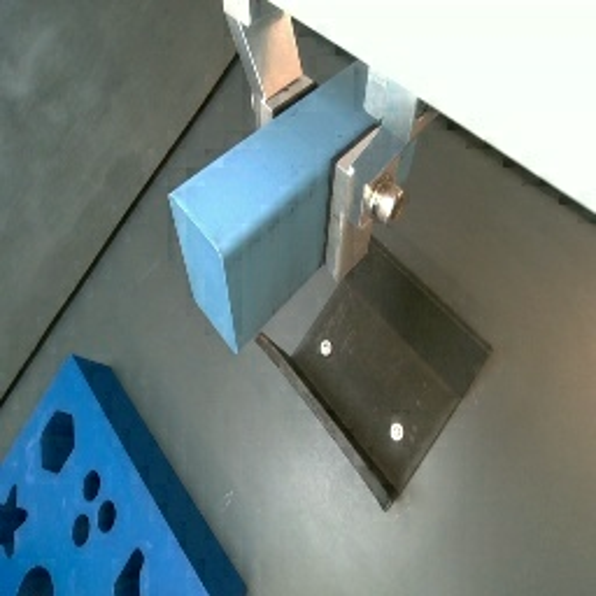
* **the spot at pixel (490, 208) distance from viewpoint:** 11.9 inches
* **the fixture near (385, 350) camera range:** 11.7 inches
* **the spot at pixel (238, 378) depth estimate:** 13.4 inches
* **far object the spot at pixel (306, 143) vs the spot at pixel (429, 436):** the spot at pixel (429, 436)
